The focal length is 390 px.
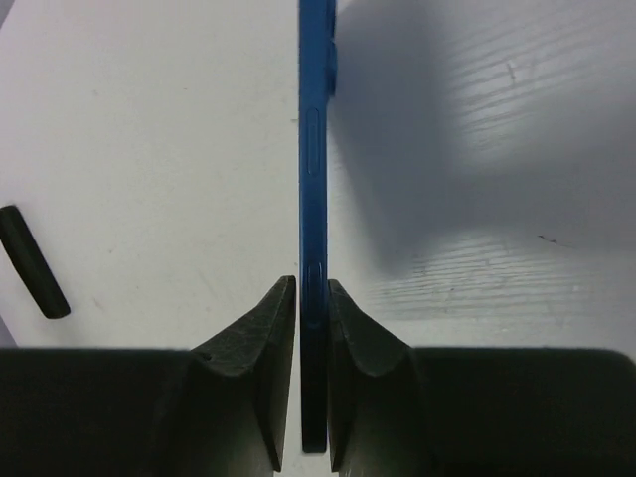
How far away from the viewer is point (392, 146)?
0.165 metres

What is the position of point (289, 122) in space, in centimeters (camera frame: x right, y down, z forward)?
(-1.3, -5.6, 19.0)

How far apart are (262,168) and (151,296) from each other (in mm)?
194

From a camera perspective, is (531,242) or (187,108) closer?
(531,242)

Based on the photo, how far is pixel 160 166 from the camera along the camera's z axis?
26.3 centimetres

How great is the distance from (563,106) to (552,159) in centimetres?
1.7

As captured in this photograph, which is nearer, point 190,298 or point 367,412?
point 367,412

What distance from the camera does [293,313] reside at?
0.127 m

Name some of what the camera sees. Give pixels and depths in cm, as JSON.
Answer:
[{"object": "blue phone", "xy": [316, 199], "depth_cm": 10.3}]

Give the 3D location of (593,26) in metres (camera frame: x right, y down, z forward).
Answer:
(0.083, -0.063, 0.115)

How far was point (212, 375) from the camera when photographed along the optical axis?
1.60 inches

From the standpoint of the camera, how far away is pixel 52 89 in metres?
0.309

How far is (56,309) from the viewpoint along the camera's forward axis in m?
0.491

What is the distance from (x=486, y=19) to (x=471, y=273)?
3.77 inches

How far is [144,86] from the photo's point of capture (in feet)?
0.794

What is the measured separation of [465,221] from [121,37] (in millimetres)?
228

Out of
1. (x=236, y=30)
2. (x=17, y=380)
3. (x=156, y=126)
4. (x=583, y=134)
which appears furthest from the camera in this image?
(x=156, y=126)

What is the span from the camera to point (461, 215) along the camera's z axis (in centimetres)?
15.9
